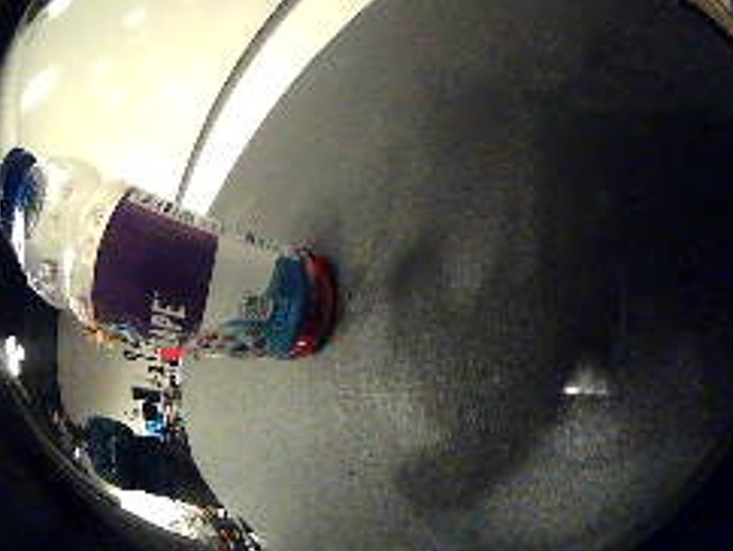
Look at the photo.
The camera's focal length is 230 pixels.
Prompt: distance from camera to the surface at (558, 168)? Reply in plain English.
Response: Depth: 6.2 cm.

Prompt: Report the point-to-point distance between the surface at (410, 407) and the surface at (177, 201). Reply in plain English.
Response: Close to 113.2 cm.

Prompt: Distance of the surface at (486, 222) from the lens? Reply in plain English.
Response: Close to 8.3 cm.

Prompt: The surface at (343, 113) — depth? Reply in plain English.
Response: It's roughly 18.9 cm from the lens.

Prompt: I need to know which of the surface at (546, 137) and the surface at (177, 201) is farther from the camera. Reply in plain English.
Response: The surface at (177, 201) is further away.

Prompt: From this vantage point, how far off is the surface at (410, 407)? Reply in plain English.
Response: Estimated at 9.2 cm.

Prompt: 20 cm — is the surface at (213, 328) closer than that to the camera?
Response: yep

